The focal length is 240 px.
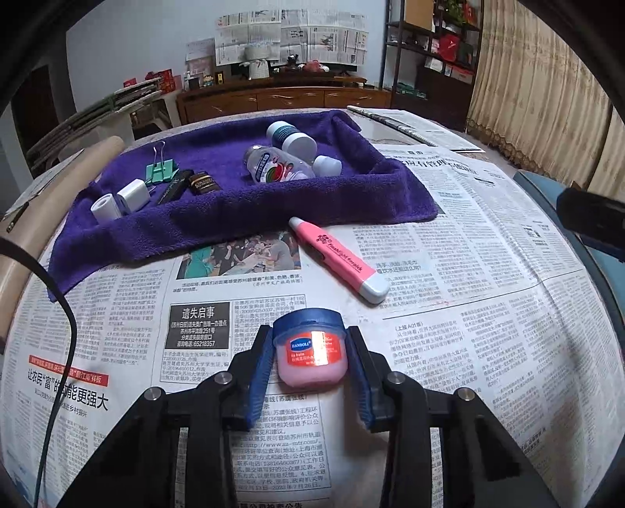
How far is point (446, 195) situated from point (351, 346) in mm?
218

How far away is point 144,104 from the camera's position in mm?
1214

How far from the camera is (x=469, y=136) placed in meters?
1.90

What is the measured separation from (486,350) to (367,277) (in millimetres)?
96

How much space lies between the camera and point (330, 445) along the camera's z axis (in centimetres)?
9.2

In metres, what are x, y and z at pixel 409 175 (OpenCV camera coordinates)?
(0.089, -0.085, 0.187)

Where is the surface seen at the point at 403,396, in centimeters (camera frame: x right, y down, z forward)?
(3.1, 4.0, 6.6)

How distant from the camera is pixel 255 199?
15.8cm

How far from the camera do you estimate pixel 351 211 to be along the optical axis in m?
0.18

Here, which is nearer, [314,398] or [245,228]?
[314,398]

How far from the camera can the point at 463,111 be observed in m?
1.77

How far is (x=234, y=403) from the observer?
0.224 ft

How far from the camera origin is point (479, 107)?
1615 mm

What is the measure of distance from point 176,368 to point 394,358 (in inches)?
4.78

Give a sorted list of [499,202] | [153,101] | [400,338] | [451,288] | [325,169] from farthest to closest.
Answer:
[153,101] → [499,202] → [325,169] → [451,288] → [400,338]

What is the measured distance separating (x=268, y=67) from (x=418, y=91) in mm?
1431

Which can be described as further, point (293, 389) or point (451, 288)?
point (451, 288)

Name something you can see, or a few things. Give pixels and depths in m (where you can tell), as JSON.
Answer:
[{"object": "black cable", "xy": [72, 331]}, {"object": "pink pen-shaped earpick", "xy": [338, 258], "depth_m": 0.149}, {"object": "clear bottle", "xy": [277, 166]}, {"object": "green binder clip", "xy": [159, 170], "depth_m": 0.229}, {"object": "white adapter", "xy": [133, 195], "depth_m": 0.185}, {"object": "purple towel", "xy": [242, 219], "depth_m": 0.164}]
